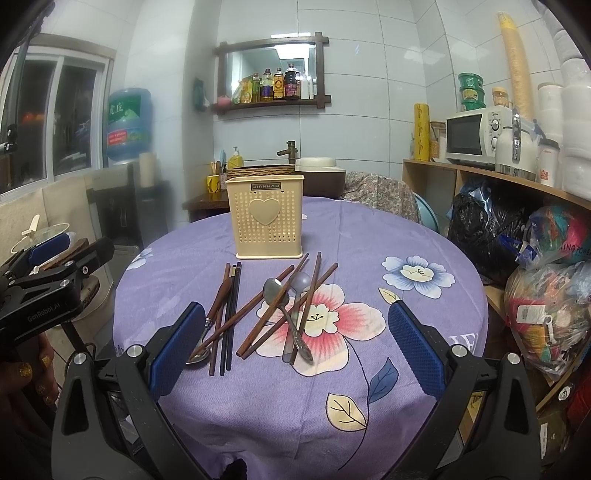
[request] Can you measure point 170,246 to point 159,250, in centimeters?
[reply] 3.2 cm.
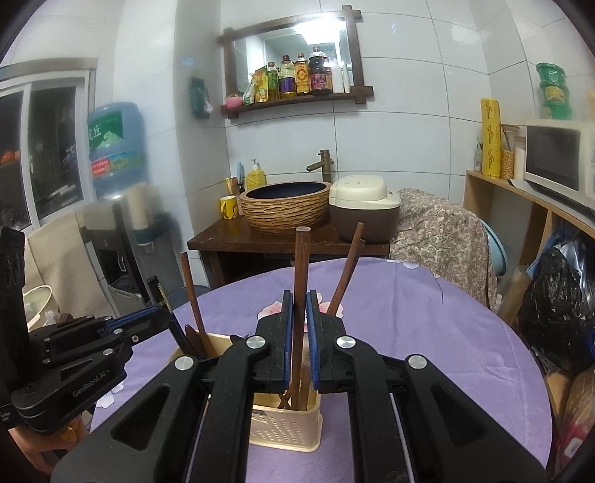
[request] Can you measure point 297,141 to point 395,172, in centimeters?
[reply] 51.1 cm.
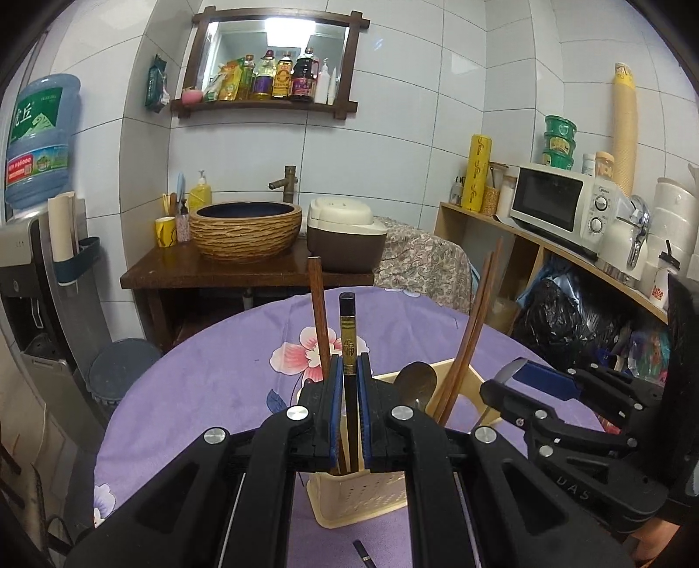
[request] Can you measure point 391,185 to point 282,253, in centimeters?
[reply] 62.7 cm.
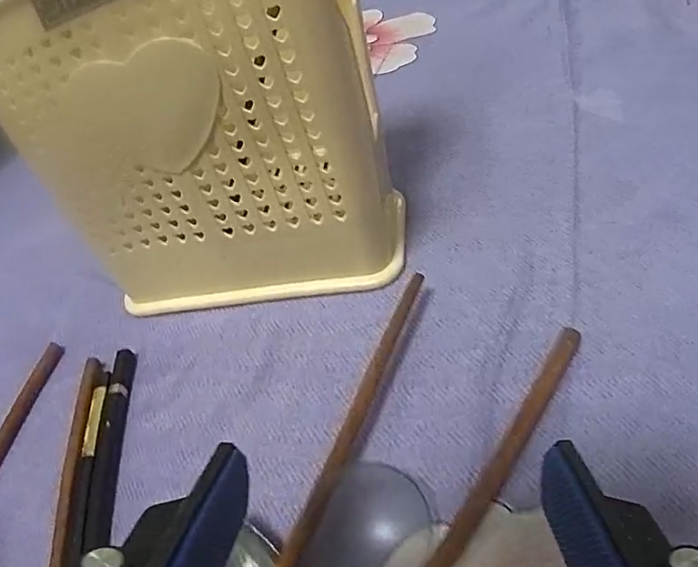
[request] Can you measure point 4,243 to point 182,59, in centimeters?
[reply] 26.9 cm.
